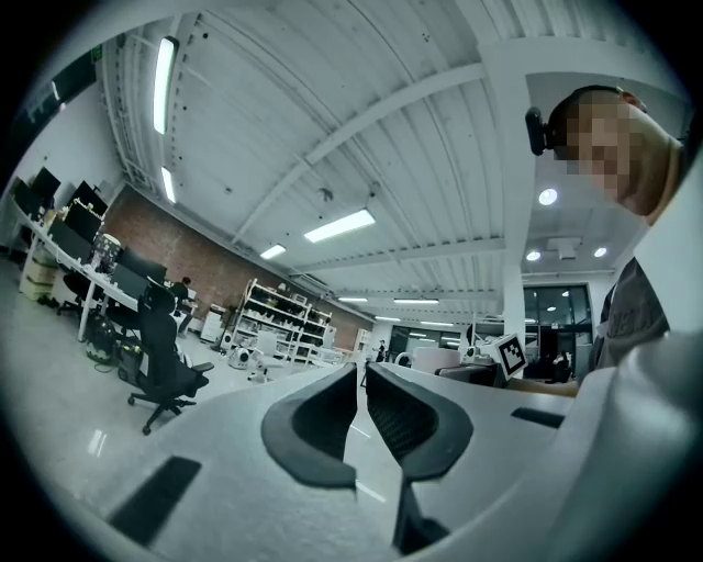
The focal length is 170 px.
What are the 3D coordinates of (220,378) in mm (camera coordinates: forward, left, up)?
(1937, 2120, -1530)

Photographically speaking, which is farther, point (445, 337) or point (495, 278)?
point (445, 337)

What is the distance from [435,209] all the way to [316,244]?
246.0cm

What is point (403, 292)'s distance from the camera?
424.1 centimetres

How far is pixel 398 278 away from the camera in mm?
3736

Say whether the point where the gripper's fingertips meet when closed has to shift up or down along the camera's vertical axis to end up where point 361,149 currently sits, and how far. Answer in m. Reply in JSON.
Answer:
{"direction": "up", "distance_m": 1.352}

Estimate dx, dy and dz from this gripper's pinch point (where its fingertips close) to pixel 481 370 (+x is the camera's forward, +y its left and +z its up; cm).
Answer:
(9.3, -18.7, -8.7)

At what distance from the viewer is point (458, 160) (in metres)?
1.23

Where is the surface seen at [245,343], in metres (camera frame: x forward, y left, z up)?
(3.695, 2.868, -1.628)

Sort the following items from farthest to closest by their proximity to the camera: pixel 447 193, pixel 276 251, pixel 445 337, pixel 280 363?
pixel 445 337, pixel 276 251, pixel 280 363, pixel 447 193

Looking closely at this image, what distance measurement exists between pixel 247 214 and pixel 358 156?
2.71 metres

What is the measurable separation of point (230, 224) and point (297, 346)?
395.5cm

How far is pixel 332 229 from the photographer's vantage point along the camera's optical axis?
82.95 inches

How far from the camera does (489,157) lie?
106.9 centimetres

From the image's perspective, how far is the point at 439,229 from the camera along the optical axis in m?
2.18

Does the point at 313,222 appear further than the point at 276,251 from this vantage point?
No

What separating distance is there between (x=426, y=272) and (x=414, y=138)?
2639mm

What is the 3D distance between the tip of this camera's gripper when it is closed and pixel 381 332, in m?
5.03

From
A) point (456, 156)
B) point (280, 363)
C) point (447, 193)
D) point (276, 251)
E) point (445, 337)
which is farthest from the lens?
point (445, 337)

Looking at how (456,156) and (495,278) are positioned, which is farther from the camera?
(495,278)

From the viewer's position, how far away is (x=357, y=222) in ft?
6.09

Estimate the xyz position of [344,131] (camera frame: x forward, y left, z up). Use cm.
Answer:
(110.3, 9.8, 124.6)

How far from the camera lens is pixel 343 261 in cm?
377.8

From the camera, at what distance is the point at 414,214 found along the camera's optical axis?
2.07 metres

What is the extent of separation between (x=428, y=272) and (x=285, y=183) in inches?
120.24

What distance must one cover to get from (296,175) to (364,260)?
211.7 centimetres

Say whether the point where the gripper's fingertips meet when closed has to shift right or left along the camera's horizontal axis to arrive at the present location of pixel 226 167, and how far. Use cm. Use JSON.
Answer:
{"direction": "left", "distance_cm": 197.6}
